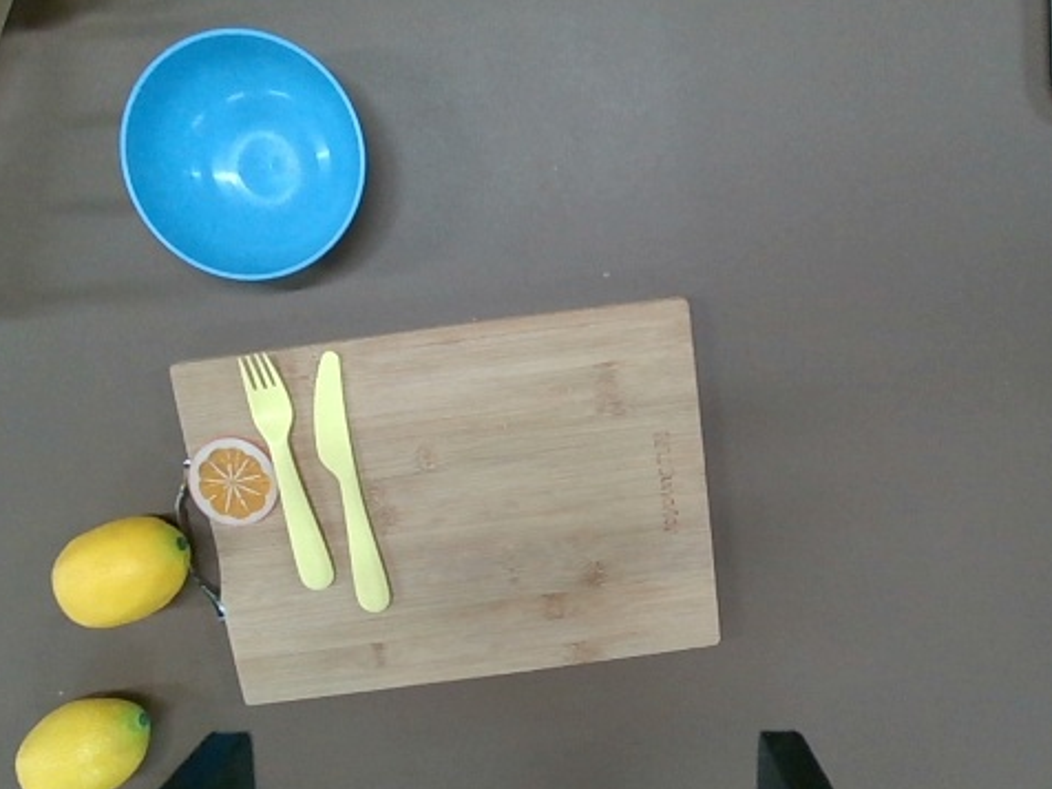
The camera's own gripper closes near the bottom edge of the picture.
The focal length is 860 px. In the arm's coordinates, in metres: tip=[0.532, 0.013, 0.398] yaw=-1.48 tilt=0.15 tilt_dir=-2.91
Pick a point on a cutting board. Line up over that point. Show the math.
Cutting board: at (527, 449)
Going straight down, the gripper lands at: (531, 382)
Offset right in the picture ≈ -0.004 m
Offset up in the picture ≈ -0.044 m
Picture right, in the arm's axes = (cos(yaw), sin(yaw)) = (cos(-1.48), sin(-1.48)) = (0.091, -0.996)
Picture up, in the arm's axes = (-sin(yaw), cos(yaw)) = (0.996, 0.091)
Move = offset right × picture right + offset up × picture up = -0.004 × (0.091, -0.996) + (-0.044) × (0.996, 0.091) = (-0.044, 0.000) m
New position = tip + move = (0.532, 0.013) + (-0.044, 0.000) = (0.488, 0.013) m
Length of the move = √((-0.044)² + 0.000²) = 0.044 m
Lined up already (within 0.02 m)? 0.044 ≥ 0.02, so no
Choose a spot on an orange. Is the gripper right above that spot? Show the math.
Orange: at (233, 485)
Going straight down, the gripper lands at: (531, 382)
Offset right in the picture ≈ -0.193 m
Offset up in the picture ≈ -0.060 m
Picture right, in the arm's axes = (cos(yaw), sin(yaw)) = (cos(-1.48), sin(-1.48)) = (0.091, -0.996)
Picture up, in the arm's axes = (-sin(yaw), cos(yaw)) = (0.996, 0.091)
Move = offset right × picture right + offset up × picture up = -0.193 × (0.091, -0.996) + (-0.060) × (0.996, 0.091) = (-0.077, 0.187) m
New position = tip + move = (0.532, 0.013) + (-0.077, 0.187) = (0.455, 0.200) m
Length of the move = √((-0.077)² + 0.187²) = 0.202 m
Lined up (within 0.02 m)? 0.202 ≥ 0.02, so no
